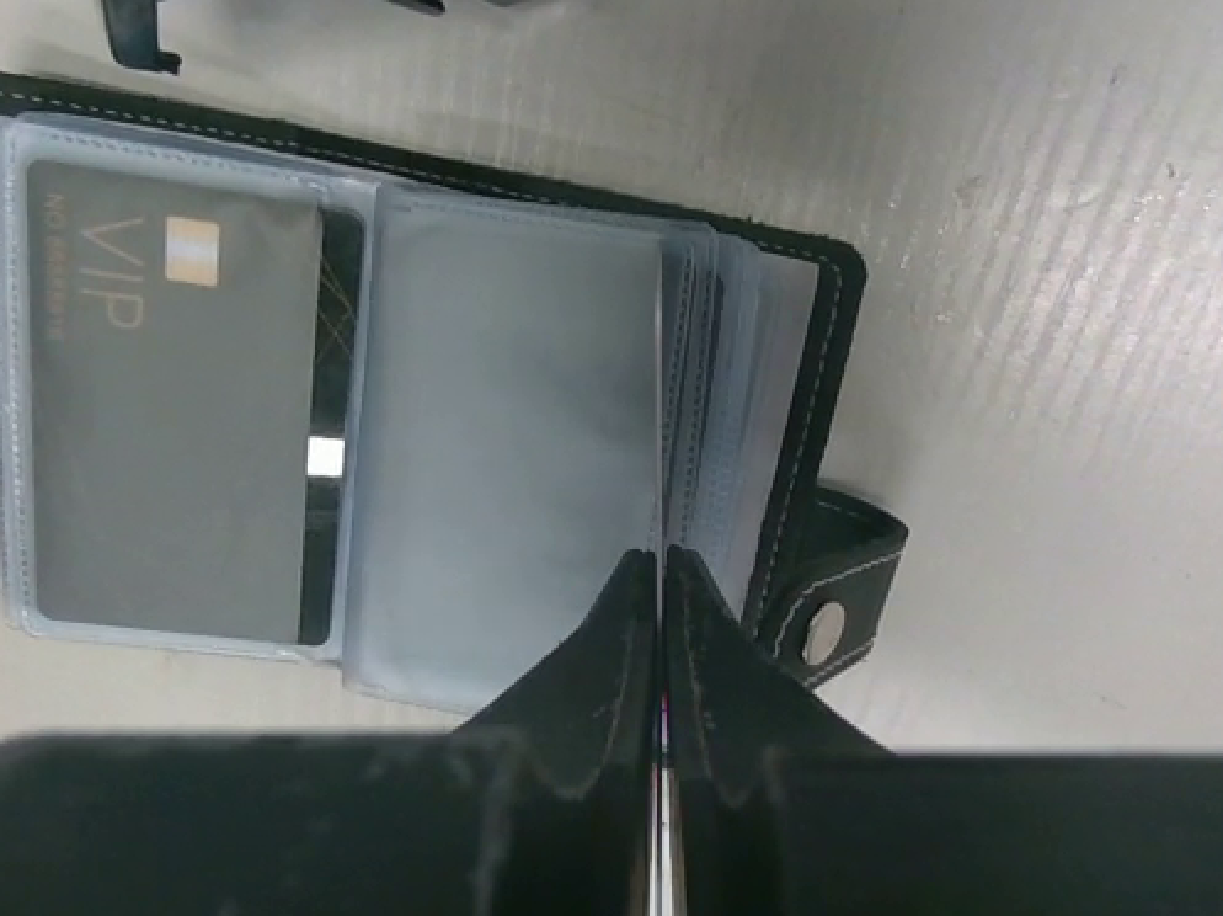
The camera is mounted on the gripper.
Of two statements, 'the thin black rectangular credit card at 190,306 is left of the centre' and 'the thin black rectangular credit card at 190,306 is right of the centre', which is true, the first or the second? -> the first
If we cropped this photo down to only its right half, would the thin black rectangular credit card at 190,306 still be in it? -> no
